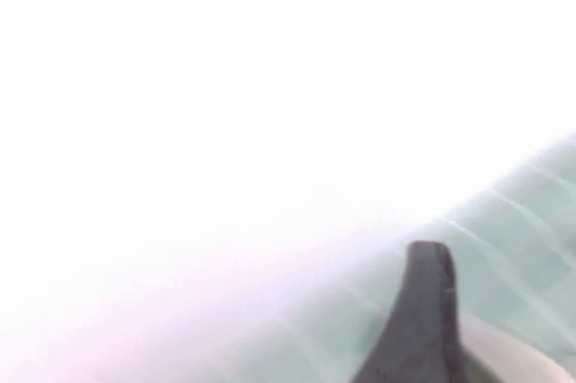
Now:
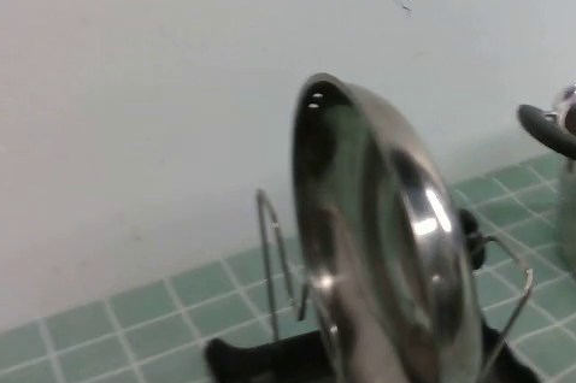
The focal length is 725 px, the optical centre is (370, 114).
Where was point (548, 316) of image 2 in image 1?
out of view
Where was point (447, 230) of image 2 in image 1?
out of view
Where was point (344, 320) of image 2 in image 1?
out of view
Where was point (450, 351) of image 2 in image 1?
out of view
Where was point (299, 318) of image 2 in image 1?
out of view
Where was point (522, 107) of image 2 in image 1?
out of view
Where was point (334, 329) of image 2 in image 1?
out of view
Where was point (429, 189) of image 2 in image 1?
out of view
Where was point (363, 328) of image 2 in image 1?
out of view
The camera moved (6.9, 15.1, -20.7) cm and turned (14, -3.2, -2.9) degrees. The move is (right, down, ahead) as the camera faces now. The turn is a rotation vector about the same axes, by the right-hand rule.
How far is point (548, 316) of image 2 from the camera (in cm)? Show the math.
Match in image 1: out of view, so can't triangulate
Estimated depth ≈ 56.0 cm
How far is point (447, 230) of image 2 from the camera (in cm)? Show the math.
Match in image 1: out of view, so can't triangulate
Estimated depth ≈ 32.2 cm
